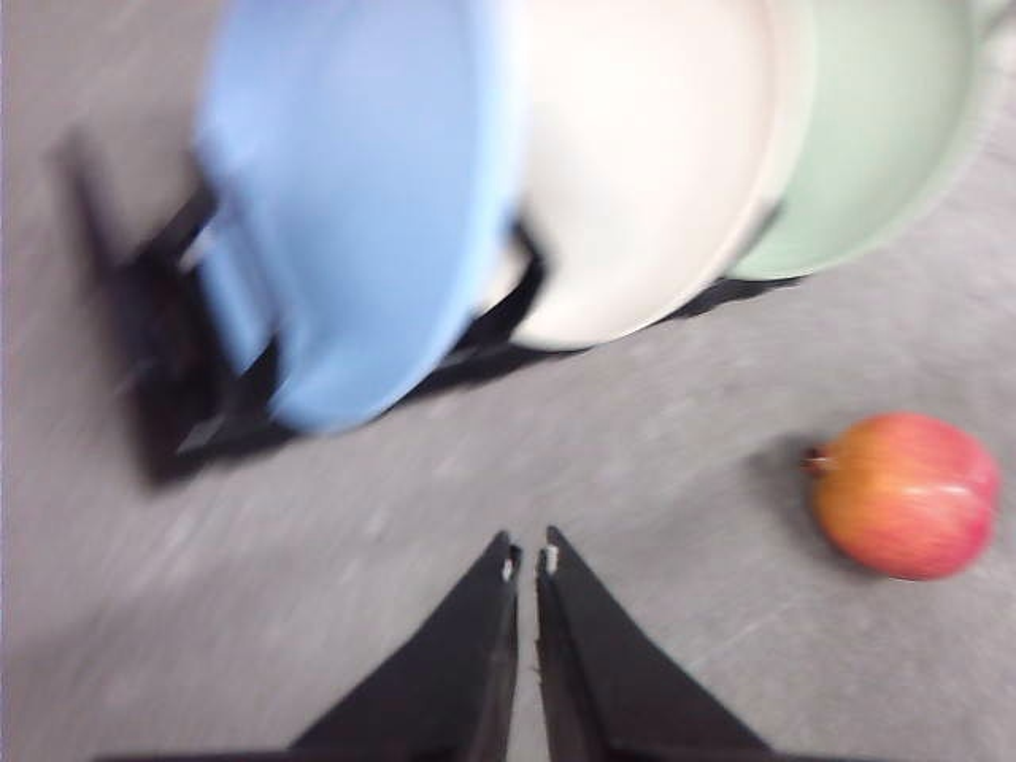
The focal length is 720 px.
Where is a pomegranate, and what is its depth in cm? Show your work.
Location: (905, 496)
Endpoints: (888, 414), (927, 578)
Size in the image = sqrt((927 - 888)^2 + (578 - 414)^2) = 169 px
Real size ≈ 7.7 cm
Distance = focal length * real size / size in the image = 720 * 7.7 / 169 = 32.8 cm
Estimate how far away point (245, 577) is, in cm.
29.0
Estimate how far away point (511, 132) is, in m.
0.222
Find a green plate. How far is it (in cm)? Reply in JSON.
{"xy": [908, 67], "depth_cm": 39.1}
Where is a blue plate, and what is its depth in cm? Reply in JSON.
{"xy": [357, 123], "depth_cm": 29.5}
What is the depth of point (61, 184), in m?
0.373
